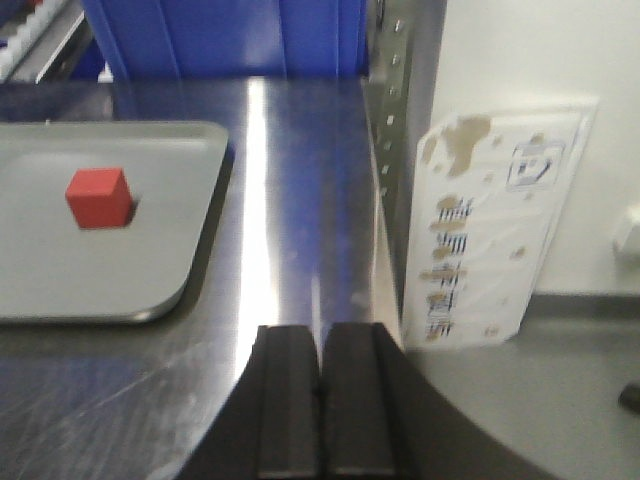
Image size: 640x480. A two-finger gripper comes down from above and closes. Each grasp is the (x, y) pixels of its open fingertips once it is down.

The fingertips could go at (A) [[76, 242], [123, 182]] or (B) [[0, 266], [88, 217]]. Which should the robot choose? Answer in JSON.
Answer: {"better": "A", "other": "finger_hits_object"}

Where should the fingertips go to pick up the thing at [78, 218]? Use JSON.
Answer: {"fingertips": [[68, 211], [141, 208]]}

